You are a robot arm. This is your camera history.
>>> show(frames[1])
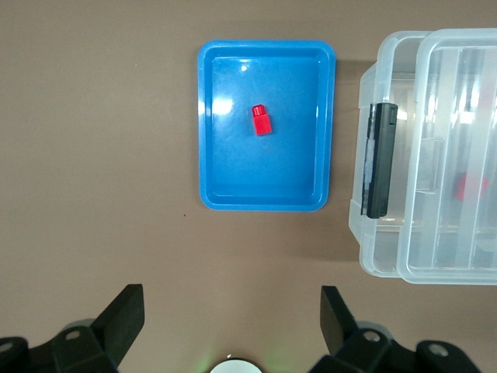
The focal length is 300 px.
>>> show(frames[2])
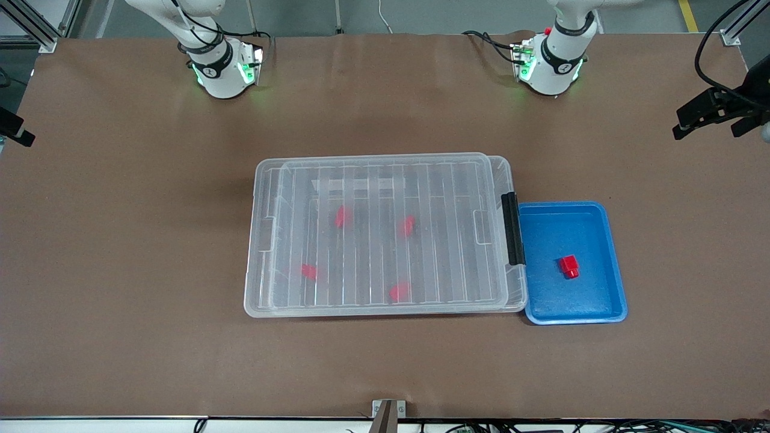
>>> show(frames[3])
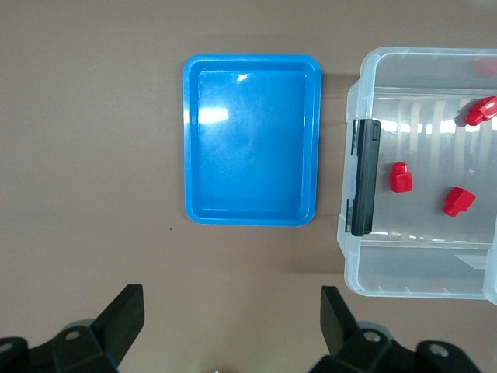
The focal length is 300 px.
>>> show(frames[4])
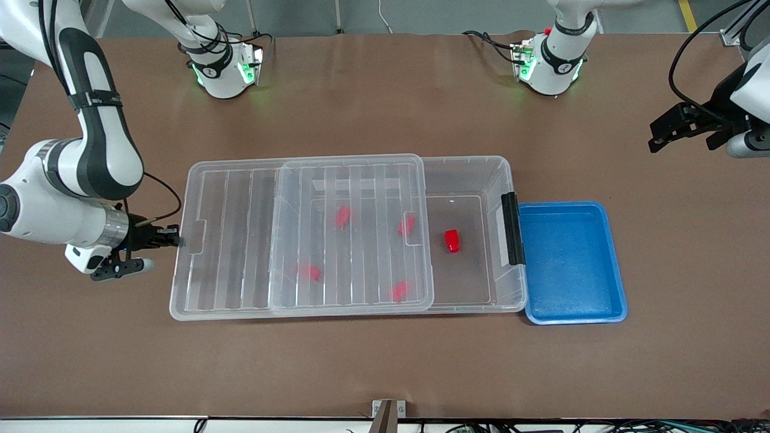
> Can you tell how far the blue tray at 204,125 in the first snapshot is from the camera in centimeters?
60.5
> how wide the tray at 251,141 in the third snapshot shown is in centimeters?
26.9
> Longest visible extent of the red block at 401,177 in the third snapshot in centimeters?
6.0
